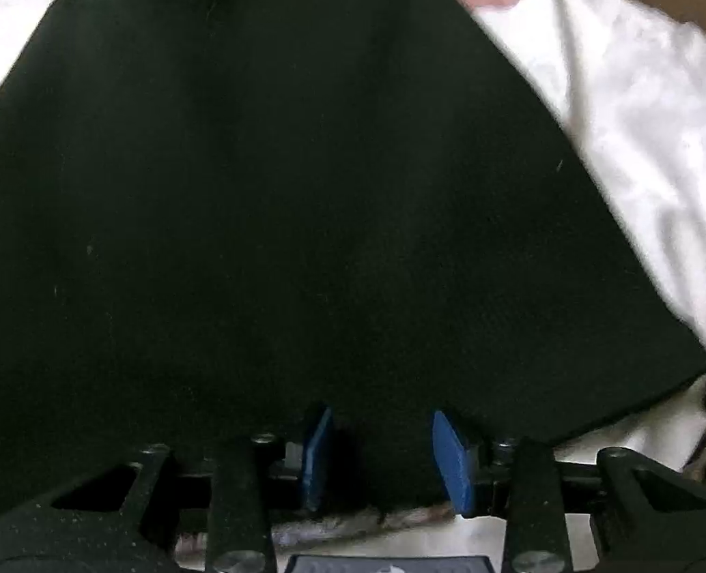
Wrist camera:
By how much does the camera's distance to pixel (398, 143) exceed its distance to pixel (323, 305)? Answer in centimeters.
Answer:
about 3.7 cm
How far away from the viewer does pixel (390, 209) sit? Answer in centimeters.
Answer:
about 20.4 cm
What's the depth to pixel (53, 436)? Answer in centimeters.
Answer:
about 16.3 cm
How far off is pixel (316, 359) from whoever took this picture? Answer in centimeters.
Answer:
about 17.6 cm
